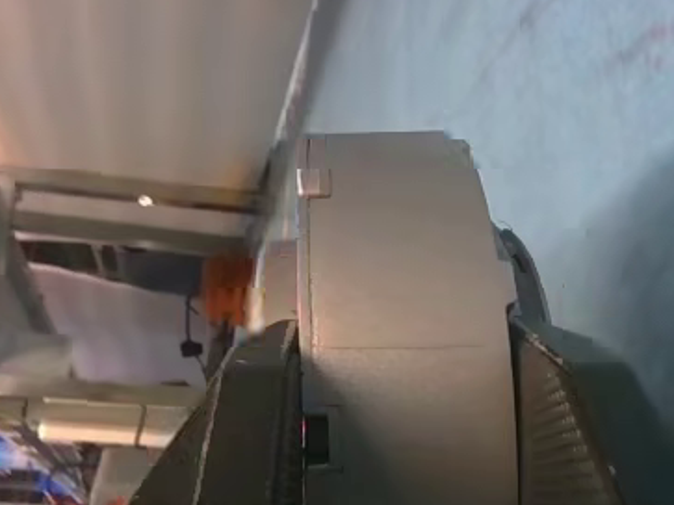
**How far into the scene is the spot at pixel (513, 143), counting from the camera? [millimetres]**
236 mm

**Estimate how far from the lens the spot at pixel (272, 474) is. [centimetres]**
6.7 cm

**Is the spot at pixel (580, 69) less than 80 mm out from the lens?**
no

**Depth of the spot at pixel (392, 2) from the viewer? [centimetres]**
41.8 cm

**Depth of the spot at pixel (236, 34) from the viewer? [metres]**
0.807 m

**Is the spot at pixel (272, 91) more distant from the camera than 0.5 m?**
yes

